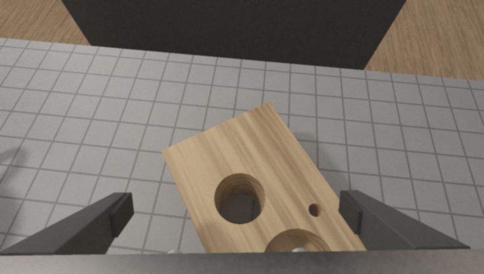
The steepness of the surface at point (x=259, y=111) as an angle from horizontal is 0°.
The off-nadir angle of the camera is 27°.
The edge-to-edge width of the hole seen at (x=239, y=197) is 3 cm.
